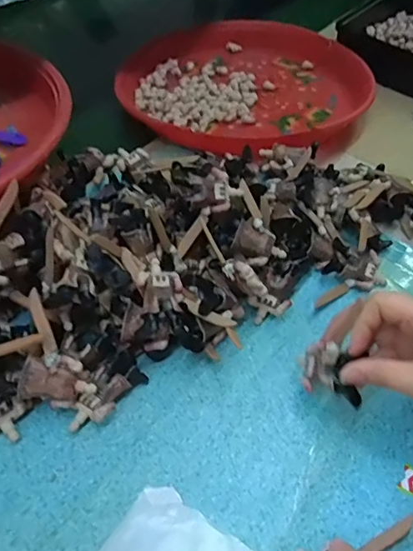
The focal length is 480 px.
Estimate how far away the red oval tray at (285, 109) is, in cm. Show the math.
Opposite edges: (113, 81), (376, 93)
Real size ≈ 34.5 cm
Size in the image = √((376 − 113)² + (93 − 81)²) = 263 px
Depth = focal length × real size / size in the image = 480 × 34.5 / 263 = 63.0 cm
